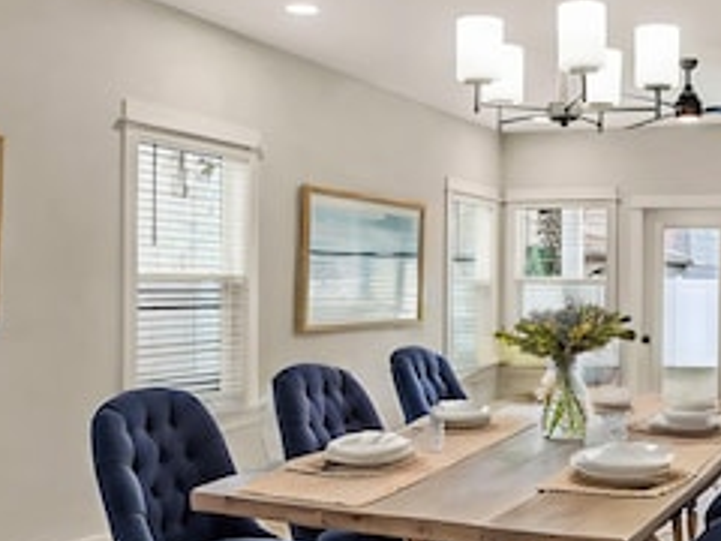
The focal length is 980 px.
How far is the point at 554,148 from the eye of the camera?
316 inches

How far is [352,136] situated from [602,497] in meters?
4.34

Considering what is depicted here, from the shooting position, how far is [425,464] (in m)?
2.65

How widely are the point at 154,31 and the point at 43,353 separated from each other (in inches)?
61.0

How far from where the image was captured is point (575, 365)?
9.70 ft

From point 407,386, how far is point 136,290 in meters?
1.45

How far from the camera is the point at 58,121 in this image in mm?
4428

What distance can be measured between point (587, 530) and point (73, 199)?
10.3ft

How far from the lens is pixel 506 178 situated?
27.3 ft

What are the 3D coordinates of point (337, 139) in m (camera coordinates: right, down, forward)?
(-0.10, -0.78, 6.16)

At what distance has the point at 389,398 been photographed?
6.52 metres

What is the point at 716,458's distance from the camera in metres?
2.55

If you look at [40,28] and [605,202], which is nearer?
[40,28]

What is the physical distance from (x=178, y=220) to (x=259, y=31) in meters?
1.07

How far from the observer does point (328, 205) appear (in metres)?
5.99

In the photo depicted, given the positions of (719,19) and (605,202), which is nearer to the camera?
(719,19)

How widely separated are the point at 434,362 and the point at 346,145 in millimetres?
2340

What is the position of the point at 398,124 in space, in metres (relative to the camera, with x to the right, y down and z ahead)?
(0.29, -0.97, 6.76)

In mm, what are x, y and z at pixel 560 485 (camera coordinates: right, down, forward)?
(482, 521, 2320)

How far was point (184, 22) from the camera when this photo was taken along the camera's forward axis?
5.04m
